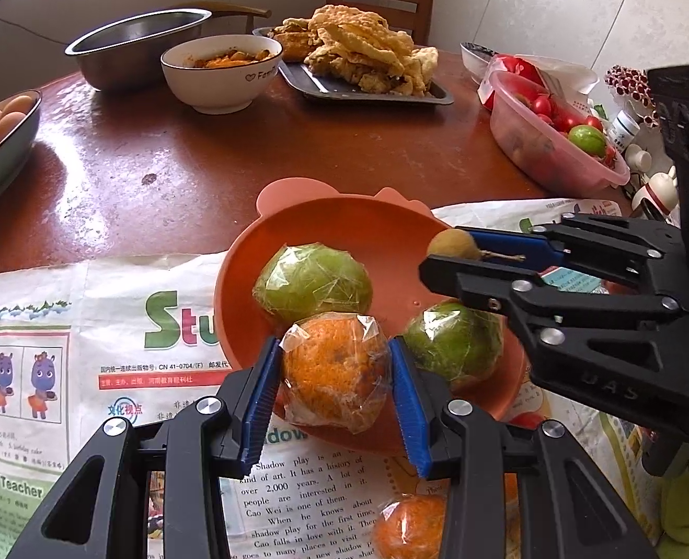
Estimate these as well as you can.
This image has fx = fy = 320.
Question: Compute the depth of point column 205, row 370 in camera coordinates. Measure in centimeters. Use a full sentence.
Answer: Relative to the camera, point column 205, row 370 sits at a depth of 13.5 cm.

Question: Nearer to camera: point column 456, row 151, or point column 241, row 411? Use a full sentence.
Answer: When point column 456, row 151 and point column 241, row 411 are compared by distance to the camera, the closer is point column 241, row 411.

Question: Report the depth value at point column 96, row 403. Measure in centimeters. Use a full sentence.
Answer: The range from the camera to point column 96, row 403 is 11.2 cm.

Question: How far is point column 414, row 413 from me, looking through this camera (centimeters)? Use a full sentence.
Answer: The camera sees point column 414, row 413 at a depth of 8.2 cm.

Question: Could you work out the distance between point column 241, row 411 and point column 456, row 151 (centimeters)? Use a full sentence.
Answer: In the real scene, point column 241, row 411 and point column 456, row 151 are separated by 30.4 cm, point to point.

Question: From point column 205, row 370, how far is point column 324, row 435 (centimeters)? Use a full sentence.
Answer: The 3D distance between point column 205, row 370 and point column 324, row 435 comes to 6.4 cm.

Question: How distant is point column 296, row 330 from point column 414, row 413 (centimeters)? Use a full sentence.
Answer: Going straight from point column 414, row 413 to point column 296, row 330 covers 5.1 cm.

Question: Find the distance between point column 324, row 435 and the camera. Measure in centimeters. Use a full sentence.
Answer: Point column 324, row 435 is at a depth of 11.1 cm.

